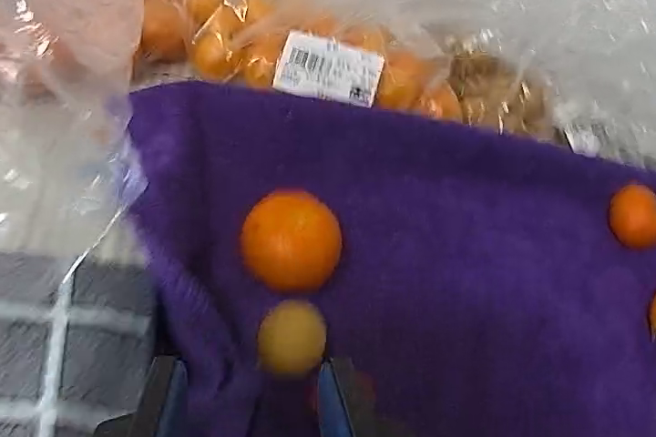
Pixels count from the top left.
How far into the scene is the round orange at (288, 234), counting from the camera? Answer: 0.209 m
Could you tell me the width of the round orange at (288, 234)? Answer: 0.039 m
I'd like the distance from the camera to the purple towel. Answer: 0.240 m
